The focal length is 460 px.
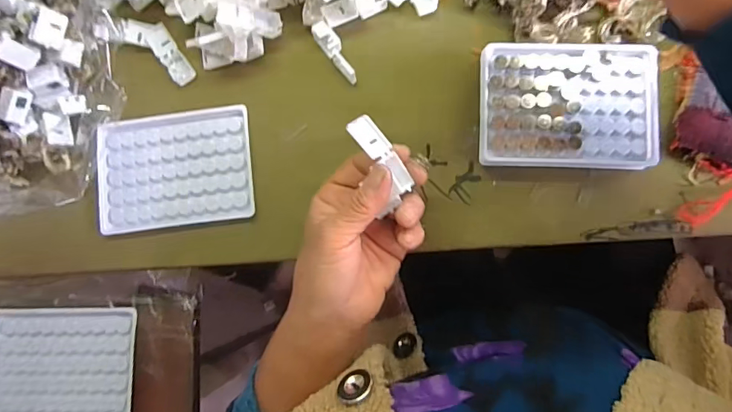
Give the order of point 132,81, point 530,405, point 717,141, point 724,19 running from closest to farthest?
point 724,19 < point 530,405 < point 717,141 < point 132,81

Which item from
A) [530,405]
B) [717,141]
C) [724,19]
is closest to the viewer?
[724,19]

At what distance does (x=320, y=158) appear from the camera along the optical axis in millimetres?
385

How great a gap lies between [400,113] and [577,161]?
0.475ft

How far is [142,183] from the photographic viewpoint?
0.40m

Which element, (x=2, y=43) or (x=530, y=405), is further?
(x=2, y=43)

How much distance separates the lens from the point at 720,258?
1.04 m

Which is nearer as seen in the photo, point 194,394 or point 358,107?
point 358,107

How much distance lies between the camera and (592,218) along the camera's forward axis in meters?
0.36

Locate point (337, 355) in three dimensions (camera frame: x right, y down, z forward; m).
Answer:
(-0.019, 0.104, 0.331)

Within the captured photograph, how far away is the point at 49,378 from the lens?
42.0cm

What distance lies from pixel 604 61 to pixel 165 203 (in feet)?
1.22

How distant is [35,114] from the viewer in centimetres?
39.3

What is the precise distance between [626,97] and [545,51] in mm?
72

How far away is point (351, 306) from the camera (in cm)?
31.2

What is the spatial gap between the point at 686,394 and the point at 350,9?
366mm

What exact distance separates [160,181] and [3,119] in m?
0.12

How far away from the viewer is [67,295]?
0.44 m

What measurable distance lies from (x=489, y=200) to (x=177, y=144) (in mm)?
264

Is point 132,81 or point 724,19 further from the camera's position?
point 132,81

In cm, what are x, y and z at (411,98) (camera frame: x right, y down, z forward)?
(3.9, -9.0, 38.3)

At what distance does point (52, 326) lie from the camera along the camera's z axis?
0.42 meters

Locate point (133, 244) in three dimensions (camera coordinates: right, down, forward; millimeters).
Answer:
(-193, 32, 400)
